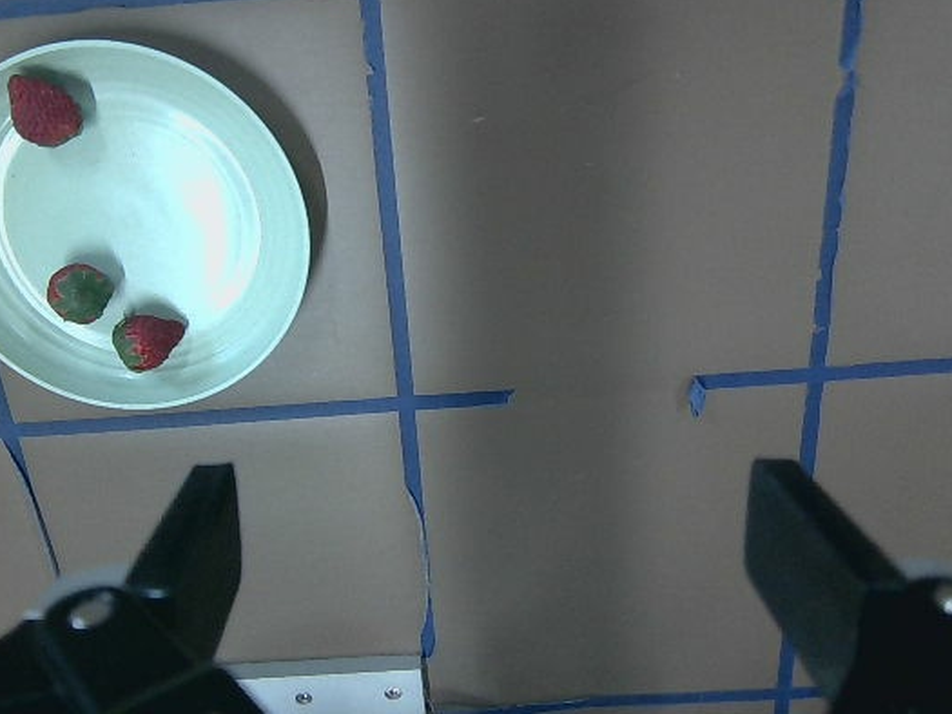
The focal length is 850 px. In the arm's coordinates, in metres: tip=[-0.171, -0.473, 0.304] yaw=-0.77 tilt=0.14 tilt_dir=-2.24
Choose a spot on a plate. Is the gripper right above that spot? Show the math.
Plate: at (174, 196)
Spot straight below the gripper: (454, 156)
Offset right in the image ≈ -0.148 m
Offset up in the image ≈ -0.017 m
Image right, in the arm's axes = (cos(yaw), sin(yaw)) = (cos(-0.77), sin(-0.77)) = (0.718, -0.696)
Image up, in the arm's axes = (-sin(yaw), cos(yaw)) = (0.696, 0.718)
Move = offset right × image right + offset up × image up = -0.148 × (0.718, -0.696) + (-0.017) × (0.696, 0.718) = (-0.118, 0.091) m
New position = tip + move = (-0.171, -0.473) + (-0.118, 0.091) = (-0.289, -0.382) m
Distance to move = √((-0.118)² + 0.091²) = 0.149 m
Lined up (within 0.02 m)? 0.149 ≥ 0.02, so no
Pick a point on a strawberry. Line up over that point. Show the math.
Strawberry: at (46, 116)
Spot straight below the gripper: (454, 156)
Offset right in the image ≈ -0.196 m
Offset up in the image ≈ 0.031 m
Image right, in the arm's axes = (cos(yaw), sin(yaw)) = (cos(-0.77), sin(-0.77)) = (0.718, -0.696)
Image up, in the arm's axes = (-sin(yaw), cos(yaw)) = (0.696, 0.718)
Move = offset right × image right + offset up × image up = -0.196 × (0.718, -0.696) + 0.031 × (0.696, 0.718) = (-0.119, 0.159) m
New position = tip + move = (-0.171, -0.473) + (-0.119, 0.159) = (-0.290, -0.314) m
Distance to move = √((-0.119)² + 0.159²) = 0.199 m
Lined up before the move (within 0.02 m)? 0.199 ≥ 0.02, so no
